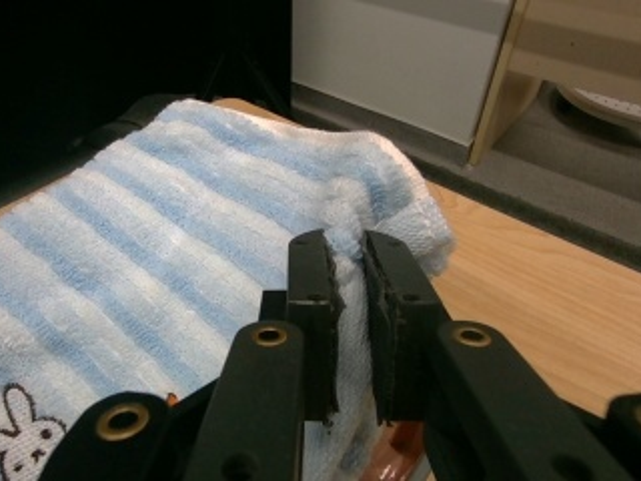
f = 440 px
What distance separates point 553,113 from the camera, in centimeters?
approximately 164.5 cm
